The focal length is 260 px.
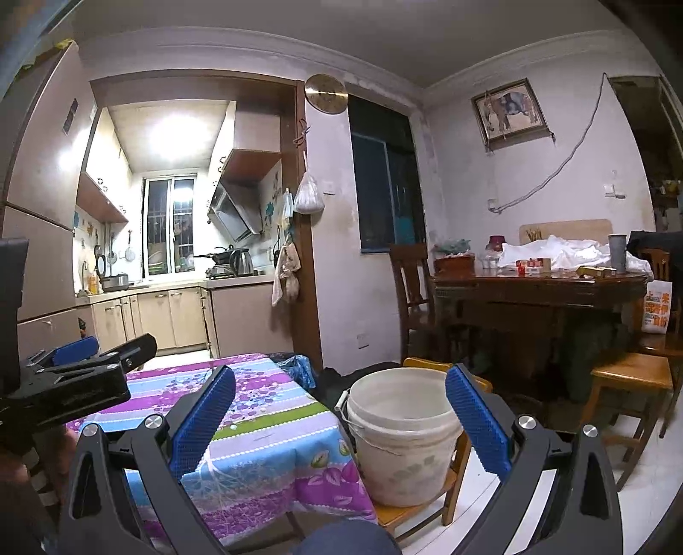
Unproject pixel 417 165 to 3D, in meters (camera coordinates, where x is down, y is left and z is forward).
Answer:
(-1.192, -0.721, 2.206)

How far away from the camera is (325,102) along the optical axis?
1.500 m

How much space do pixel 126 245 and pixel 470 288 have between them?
362.4 centimetres

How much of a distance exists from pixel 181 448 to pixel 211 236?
11.917 feet

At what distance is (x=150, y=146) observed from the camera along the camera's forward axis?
1993 millimetres

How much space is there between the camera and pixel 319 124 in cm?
149.7

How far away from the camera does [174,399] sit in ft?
1.732

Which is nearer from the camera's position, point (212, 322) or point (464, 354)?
point (212, 322)

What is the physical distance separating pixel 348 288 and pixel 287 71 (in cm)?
162.2

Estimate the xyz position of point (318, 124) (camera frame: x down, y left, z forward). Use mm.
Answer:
(-1114, 151, 1493)

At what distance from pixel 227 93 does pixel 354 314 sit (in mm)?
1788

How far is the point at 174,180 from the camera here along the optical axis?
9.449 feet

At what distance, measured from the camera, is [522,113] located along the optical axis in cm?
129.3

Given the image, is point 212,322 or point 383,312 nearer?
point 212,322

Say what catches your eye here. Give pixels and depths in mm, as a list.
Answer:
- dark wooden dining table (538, 290): 625 mm
- white plastic bucket (401, 444): 387 mm

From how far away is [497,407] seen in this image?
0.278ft

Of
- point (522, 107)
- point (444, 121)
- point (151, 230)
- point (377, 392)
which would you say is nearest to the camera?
point (377, 392)

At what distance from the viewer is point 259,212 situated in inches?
87.92
